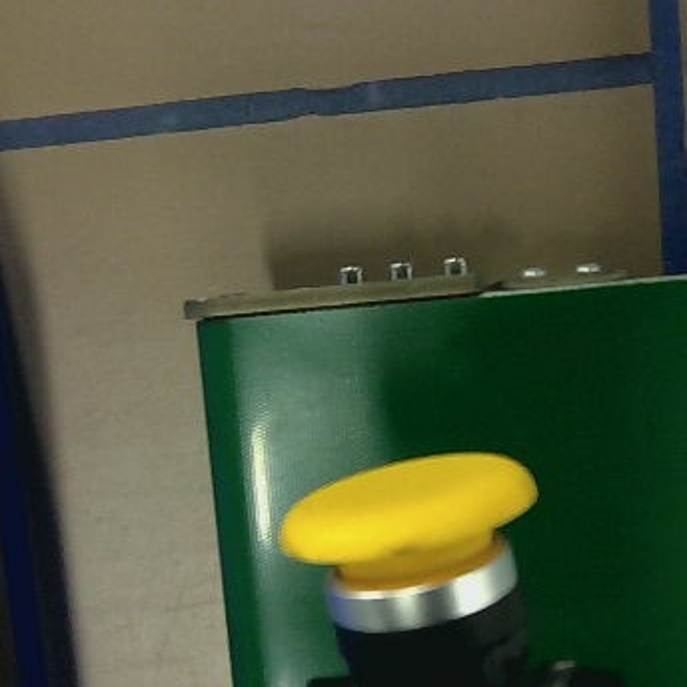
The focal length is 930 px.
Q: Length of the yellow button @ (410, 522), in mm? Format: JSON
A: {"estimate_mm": 43}
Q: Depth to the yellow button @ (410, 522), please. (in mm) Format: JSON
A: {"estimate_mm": 142}
